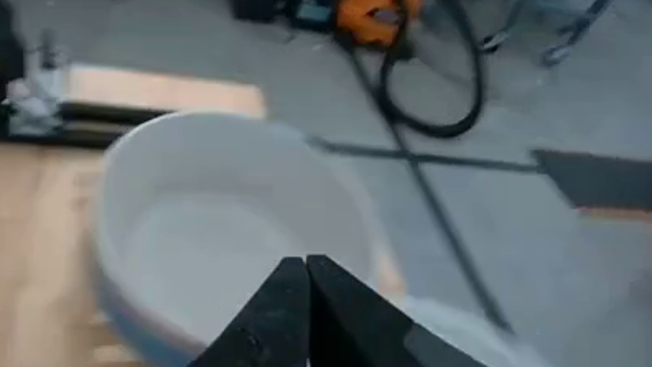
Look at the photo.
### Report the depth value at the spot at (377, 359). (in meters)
approx. 0.06 metres

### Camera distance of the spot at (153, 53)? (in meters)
approx. 2.35 metres

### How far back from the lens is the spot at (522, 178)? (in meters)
approx. 2.66 metres

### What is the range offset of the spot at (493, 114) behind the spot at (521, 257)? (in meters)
approx. 0.82 metres

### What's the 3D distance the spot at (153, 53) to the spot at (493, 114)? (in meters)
approx. 1.83 metres

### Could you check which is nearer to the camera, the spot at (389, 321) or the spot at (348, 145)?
the spot at (389, 321)

